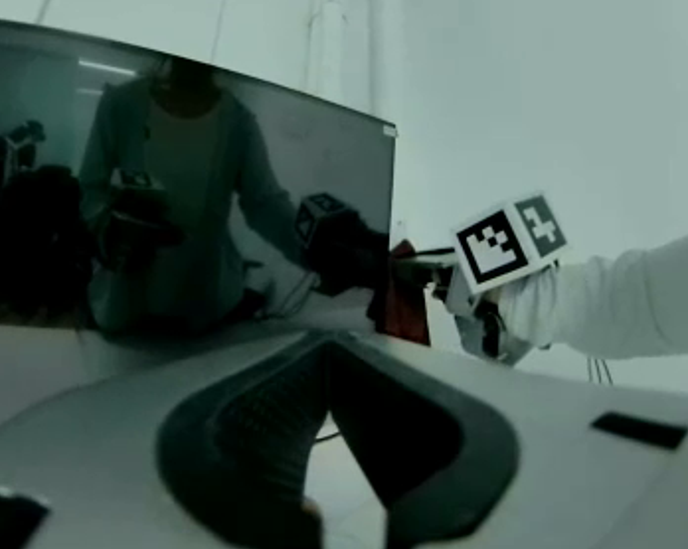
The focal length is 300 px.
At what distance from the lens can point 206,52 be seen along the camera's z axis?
400 mm

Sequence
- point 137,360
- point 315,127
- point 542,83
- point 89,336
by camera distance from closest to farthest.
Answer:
point 89,336, point 137,360, point 315,127, point 542,83

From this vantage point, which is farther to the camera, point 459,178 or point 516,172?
point 459,178

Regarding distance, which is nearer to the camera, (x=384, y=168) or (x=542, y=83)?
(x=384, y=168)

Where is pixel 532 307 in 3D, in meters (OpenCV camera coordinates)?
(0.169, 0.037, 0.255)

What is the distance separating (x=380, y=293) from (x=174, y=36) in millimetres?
538

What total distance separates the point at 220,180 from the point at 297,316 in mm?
156

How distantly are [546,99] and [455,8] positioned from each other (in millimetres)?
446

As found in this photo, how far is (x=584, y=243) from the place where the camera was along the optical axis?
0.611m

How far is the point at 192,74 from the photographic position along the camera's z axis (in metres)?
0.191

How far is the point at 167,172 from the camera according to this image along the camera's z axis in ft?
0.668

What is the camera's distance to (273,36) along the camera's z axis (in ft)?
1.568

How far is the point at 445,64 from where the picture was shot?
2.426ft

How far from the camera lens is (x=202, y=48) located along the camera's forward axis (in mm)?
394

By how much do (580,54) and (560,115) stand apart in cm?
18.5

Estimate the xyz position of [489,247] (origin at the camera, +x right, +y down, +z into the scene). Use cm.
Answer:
(12.4, -1.8, 24.5)

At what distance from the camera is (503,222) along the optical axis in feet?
0.761

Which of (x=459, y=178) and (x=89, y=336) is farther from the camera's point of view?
(x=459, y=178)

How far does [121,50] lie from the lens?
0.494ft

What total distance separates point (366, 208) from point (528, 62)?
72.3 cm

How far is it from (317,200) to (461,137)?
65.8cm

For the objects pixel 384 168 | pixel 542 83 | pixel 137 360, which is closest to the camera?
pixel 137 360

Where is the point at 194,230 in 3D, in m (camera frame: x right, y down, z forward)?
(-0.123, -0.032, 0.229)
